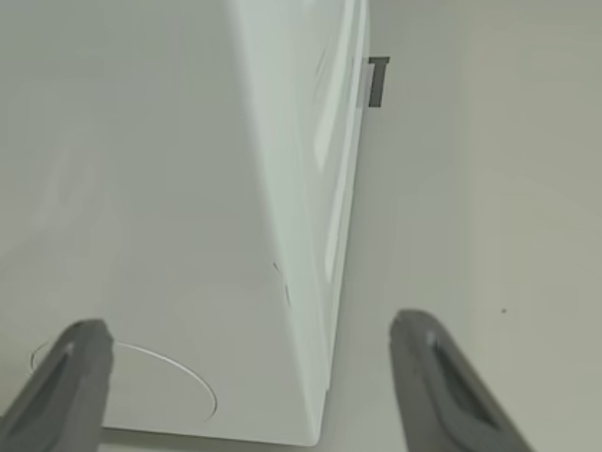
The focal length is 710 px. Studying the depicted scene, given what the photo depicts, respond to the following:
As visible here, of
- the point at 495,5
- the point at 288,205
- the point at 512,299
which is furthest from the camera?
the point at 495,5

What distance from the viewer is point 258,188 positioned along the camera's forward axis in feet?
0.842

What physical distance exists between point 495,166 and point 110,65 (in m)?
0.445

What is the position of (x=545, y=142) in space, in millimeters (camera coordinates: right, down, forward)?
(208, -72, 620)

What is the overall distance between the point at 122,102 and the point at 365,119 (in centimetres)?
45.0

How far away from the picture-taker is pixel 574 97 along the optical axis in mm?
653

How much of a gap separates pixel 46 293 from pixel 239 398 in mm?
121

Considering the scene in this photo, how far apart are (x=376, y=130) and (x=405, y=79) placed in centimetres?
7.8

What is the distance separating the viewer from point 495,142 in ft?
2.054

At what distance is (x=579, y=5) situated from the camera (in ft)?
2.434

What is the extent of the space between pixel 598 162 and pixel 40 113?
49.0cm

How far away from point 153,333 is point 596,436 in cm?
28.6

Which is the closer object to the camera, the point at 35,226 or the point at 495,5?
the point at 35,226

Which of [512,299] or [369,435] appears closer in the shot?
[369,435]

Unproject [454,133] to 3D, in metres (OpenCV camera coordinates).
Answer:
(0.135, -0.083, 0.639)

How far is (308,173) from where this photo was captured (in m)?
0.334

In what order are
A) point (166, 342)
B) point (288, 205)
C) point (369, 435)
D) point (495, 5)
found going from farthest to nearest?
point (495, 5)
point (369, 435)
point (166, 342)
point (288, 205)

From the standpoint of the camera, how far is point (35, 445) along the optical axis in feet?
0.252

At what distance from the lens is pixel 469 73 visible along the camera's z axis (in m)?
0.690

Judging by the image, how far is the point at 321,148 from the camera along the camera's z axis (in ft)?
1.245

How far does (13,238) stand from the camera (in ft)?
0.982

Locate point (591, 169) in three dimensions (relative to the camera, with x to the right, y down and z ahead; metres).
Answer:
(0.237, -0.047, 0.594)
